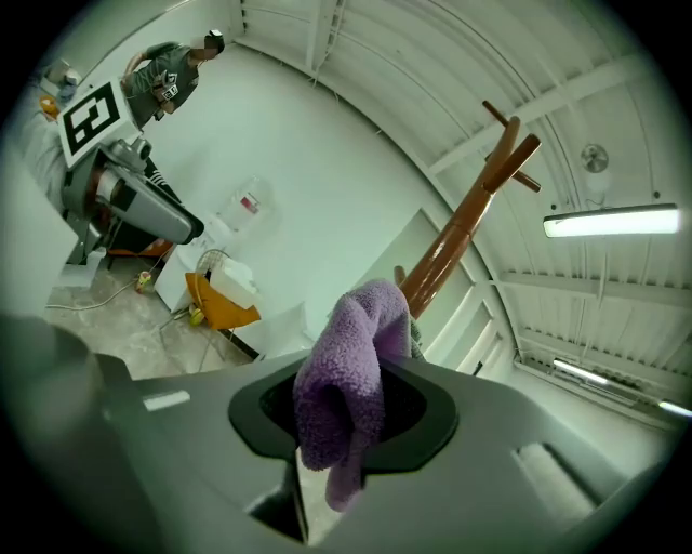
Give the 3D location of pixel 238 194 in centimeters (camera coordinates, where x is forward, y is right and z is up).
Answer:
(105.1, -83.0, 59.0)

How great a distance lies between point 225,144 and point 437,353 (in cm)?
336.6

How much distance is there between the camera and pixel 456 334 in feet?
6.232

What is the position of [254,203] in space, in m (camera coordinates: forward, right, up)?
(1.112, -0.710, 0.518)

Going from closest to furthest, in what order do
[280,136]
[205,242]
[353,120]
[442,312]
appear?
[205,242]
[280,136]
[353,120]
[442,312]

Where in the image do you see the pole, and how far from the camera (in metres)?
[460, 231], 0.142 metres

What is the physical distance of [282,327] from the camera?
4.577 ft

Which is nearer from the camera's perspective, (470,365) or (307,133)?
(307,133)

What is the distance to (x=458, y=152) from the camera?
1056mm

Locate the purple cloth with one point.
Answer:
[351,382]

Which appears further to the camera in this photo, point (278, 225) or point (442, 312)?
point (442, 312)

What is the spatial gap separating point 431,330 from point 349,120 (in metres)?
2.720

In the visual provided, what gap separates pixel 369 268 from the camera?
157.0 centimetres

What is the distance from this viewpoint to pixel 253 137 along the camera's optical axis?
1.177 meters

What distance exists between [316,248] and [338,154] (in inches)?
38.43

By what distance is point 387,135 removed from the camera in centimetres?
153.6

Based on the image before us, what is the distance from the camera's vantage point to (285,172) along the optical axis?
4.282 feet

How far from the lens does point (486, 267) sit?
201.9cm

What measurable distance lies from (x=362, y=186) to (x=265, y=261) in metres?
1.154
